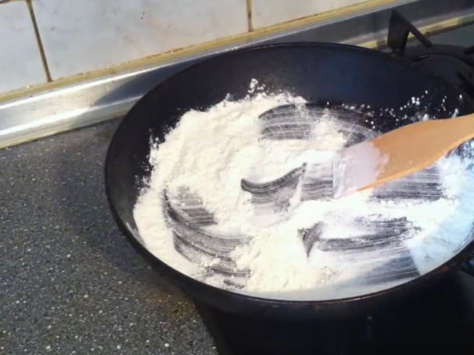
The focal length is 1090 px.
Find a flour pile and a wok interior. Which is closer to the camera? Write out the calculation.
Flour pile: pixel (288, 211), depth ≈ 78.1 cm
Wok interior: pixel (291, 78), depth ≈ 86.0 cm
Comparison: 78.1 < 86.0
Closer: flour pile
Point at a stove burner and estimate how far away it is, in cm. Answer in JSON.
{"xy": [469, 65], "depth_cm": 89.3}
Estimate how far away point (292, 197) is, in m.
0.79
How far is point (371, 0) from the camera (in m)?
0.97
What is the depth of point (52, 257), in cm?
80.1
